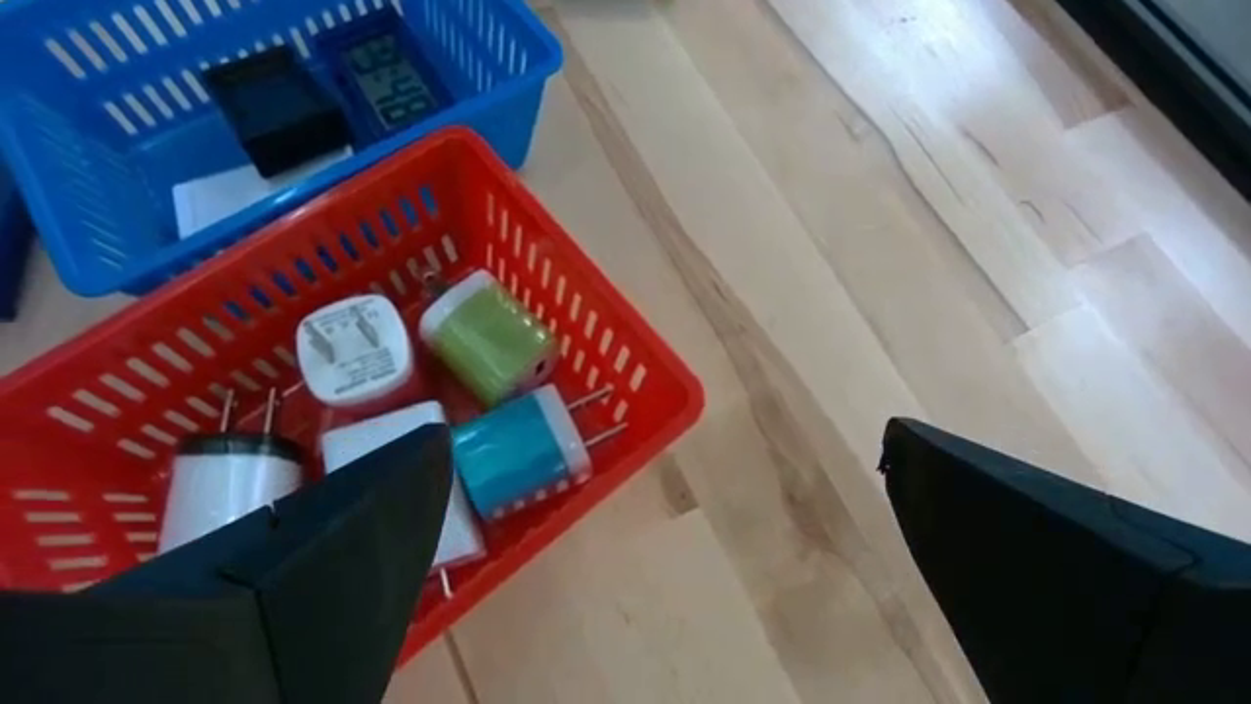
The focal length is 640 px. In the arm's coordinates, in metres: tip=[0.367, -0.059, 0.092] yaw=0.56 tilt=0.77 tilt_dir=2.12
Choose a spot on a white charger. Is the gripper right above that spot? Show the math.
White charger: pixel (354, 343)
Going straight down, the gripper lands at: (655, 539)
Error right in the image ~ -0.087 m
Error up in the image ~ 0.049 m
Image right, in the arm's axes = (cos(yaw), sin(yaw)) = (cos(0.56), sin(0.56)) = (0.847, 0.531)
Image up, in the arm's axes = (-sin(yaw), cos(yaw)) = (-0.531, 0.847)
Move = error right * image right + error up * image up = -0.087 * (0.847, 0.531) + 0.049 * (-0.531, 0.847) = (-0.100, -0.005) m
New position = tip + move = (0.367, -0.059) + (-0.100, -0.005) = (0.267, -0.064) m
Distance to move = sqrt((-0.100)**2 + (-0.005)**2) = 0.100 m
Lined up (within 0.02 m)? 0.100 >= 0.02, so no
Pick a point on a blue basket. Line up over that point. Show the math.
Blue basket: pixel (114, 130)
Going straight down, the gripper lands at: (655, 539)
Error right in the image ~ -0.196 m
Error up in the image ~ 0.139 m
Image right, in the arm's axes = (cos(yaw), sin(yaw)) = (cos(0.56), sin(0.56)) = (0.847, 0.531)
Image up, in the arm's axes = (-sin(yaw), cos(yaw)) = (-0.531, 0.847)
Move = error right * image right + error up * image up = -0.196 * (0.847, 0.531) + 0.139 * (-0.531, 0.847) = (-0.240, 0.014) m
New position = tip + move = (0.367, -0.059) + (-0.240, 0.014) = (0.127, -0.045) m
Distance to move = sqrt((-0.240)**2 + 0.014**2) = 0.240 m
Lined up before the move (within 0.02 m)? 0.240 >= 0.02, so no
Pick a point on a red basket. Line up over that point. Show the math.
Red basket: pixel (102, 401)
Going straight down, the gripper lands at: (655, 539)
Error right in the image ~ -0.152 m
Error up in the image ~ 0.029 m
Image right, in the arm's axes = (cos(yaw), sin(yaw)) = (cos(0.56), sin(0.56)) = (0.847, 0.531)
Image up, in the arm's axes = (-sin(yaw), cos(yaw)) = (-0.531, 0.847)
Move = error right * image right + error up * image up = -0.152 * (0.847, 0.531) + 0.029 * (-0.531, 0.847) = (-0.144, -0.056) m
New position = tip + move = (0.367, -0.059) + (-0.144, -0.056) = (0.223, -0.115) m
Distance to move = sqrt((-0.144)**2 + (-0.056)**2) = 0.155 m
Lined up before the move (within 0.02 m)? 0.155 >= 0.02, so no
